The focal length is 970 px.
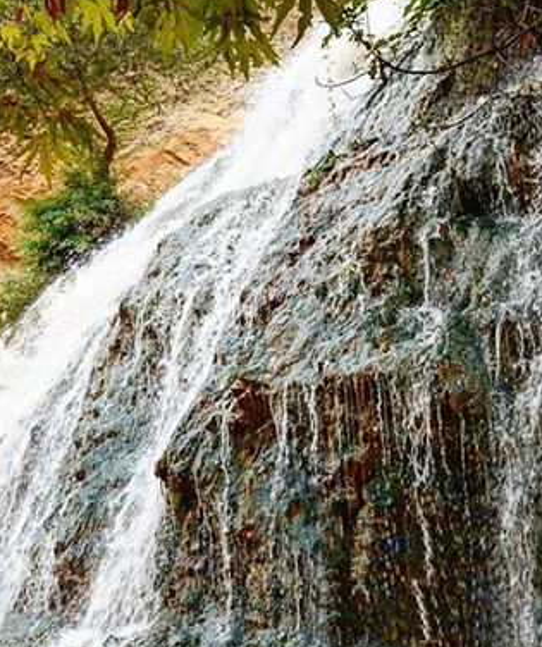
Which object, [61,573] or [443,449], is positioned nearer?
[443,449]

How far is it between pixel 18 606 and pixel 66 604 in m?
0.44

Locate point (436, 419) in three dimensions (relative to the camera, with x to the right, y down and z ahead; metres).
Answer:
(0.78, 0.45, 4.59)

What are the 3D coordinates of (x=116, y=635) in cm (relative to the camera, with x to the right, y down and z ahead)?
(-83, 168, 524)

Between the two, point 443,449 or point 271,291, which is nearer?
point 443,449

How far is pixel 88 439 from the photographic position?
252 inches

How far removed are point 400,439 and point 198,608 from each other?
4.63 ft

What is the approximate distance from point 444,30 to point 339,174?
1177mm

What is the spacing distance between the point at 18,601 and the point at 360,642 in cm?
246

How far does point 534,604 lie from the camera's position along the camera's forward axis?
4244mm

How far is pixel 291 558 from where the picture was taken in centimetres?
475

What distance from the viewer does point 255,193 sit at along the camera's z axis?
751cm

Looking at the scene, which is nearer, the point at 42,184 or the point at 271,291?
the point at 271,291

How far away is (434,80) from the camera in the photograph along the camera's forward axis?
643 centimetres

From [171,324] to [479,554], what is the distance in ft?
9.50

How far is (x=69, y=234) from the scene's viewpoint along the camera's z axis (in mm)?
11433

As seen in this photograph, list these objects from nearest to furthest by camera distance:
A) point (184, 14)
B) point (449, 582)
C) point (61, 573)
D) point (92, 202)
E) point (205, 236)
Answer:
point (184, 14), point (449, 582), point (61, 573), point (205, 236), point (92, 202)

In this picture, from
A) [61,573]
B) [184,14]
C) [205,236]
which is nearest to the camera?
[184,14]

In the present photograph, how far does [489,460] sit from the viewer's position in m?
4.50

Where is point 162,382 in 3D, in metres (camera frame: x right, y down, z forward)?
(-0.71, 0.39, 6.37)

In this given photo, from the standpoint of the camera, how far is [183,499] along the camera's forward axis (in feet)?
17.2

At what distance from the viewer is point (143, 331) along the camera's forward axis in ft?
22.0

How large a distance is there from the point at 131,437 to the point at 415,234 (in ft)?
7.34
